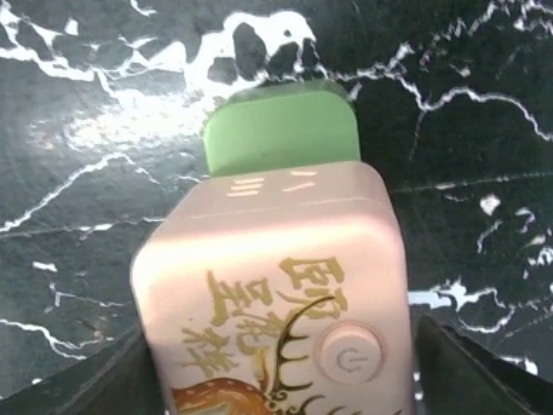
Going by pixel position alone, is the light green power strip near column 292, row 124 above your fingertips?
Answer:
yes
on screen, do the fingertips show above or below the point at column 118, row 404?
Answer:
above
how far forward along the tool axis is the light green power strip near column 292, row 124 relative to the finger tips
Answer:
1.9 inches
